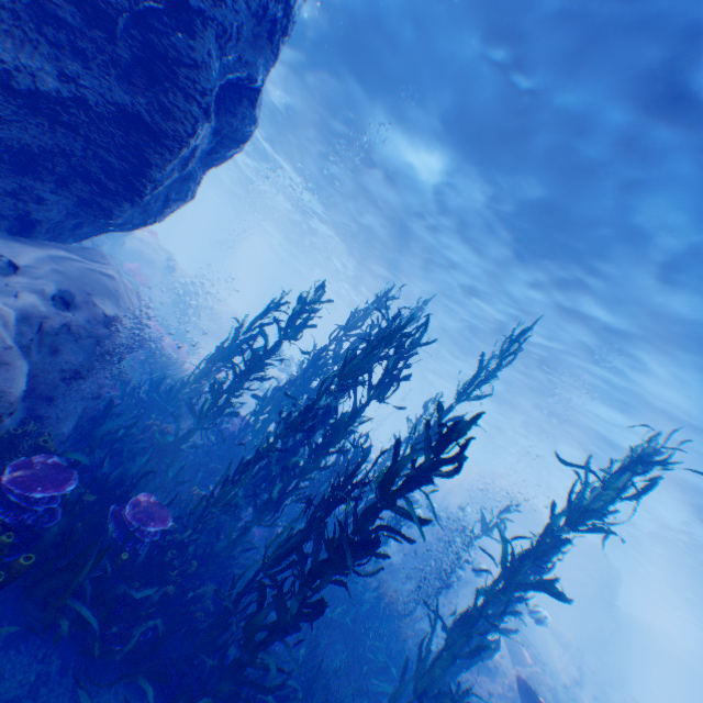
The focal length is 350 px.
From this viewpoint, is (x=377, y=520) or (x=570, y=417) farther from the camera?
(x=377, y=520)

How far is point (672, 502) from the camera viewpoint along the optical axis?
65.6 ft

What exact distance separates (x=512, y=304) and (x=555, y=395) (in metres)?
7.82

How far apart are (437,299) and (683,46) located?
640 inches

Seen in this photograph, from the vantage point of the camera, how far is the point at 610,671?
27469mm

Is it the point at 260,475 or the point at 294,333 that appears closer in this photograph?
the point at 260,475

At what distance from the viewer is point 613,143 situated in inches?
304

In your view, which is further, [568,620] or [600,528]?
[568,620]

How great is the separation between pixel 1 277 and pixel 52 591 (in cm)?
440

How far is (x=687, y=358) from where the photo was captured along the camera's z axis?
11.0 m

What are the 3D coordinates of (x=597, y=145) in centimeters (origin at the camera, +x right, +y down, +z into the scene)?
(560, -470, 802)

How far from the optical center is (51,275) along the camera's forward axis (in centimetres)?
556

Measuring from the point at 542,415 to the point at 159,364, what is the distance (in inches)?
940

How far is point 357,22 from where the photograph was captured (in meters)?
10.2

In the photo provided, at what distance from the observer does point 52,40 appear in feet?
15.1

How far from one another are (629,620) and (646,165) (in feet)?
153

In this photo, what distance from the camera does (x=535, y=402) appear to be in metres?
23.5

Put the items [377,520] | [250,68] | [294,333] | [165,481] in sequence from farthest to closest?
[377,520]
[294,333]
[165,481]
[250,68]

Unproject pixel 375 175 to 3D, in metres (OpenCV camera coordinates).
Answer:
(1.07, -8.01, 15.98)

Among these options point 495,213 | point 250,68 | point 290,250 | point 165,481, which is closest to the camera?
point 250,68

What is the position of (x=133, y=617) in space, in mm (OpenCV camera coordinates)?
(-3065, 3745, 4941)

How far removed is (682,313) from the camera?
9820mm

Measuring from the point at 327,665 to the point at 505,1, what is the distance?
44.1 ft
